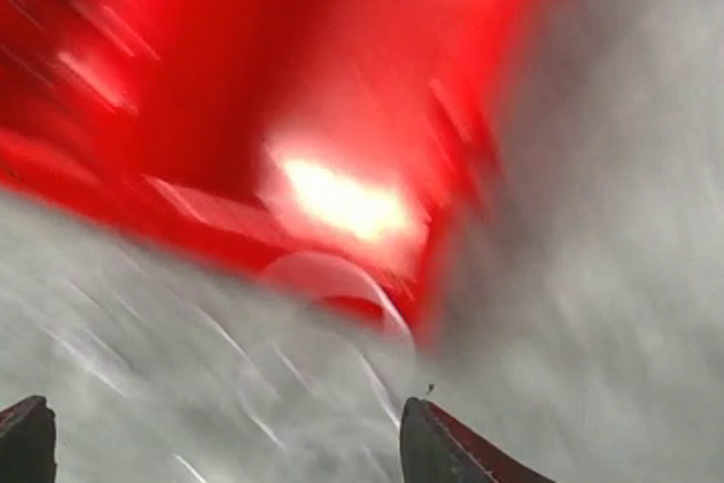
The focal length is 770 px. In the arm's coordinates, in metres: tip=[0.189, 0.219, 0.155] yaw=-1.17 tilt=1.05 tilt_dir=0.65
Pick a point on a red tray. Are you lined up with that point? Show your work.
Red tray: pixel (241, 61)
Spot straight below the gripper: (402, 414)
Offset right in the image: about -0.056 m
Offset up in the image: about 0.140 m
Image right, in the arm's axes = (cos(yaw), sin(yaw)) = (cos(-1.17), sin(-1.17)) = (0.390, -0.921)
Image up, in the arm's axes = (-sin(yaw), cos(yaw)) = (0.921, 0.390)
Move = offset right * image right + offset up * image up = -0.056 * (0.390, -0.921) + 0.140 * (0.921, 0.390) = (0.107, 0.106) m
New position = tip + move = (0.189, 0.219) + (0.107, 0.106) = (0.296, 0.325) m
Distance to move = sqrt(0.107^2 + 0.106^2) = 0.151 m
Lined up (within 0.02 m)? 0.151 >= 0.02, so no
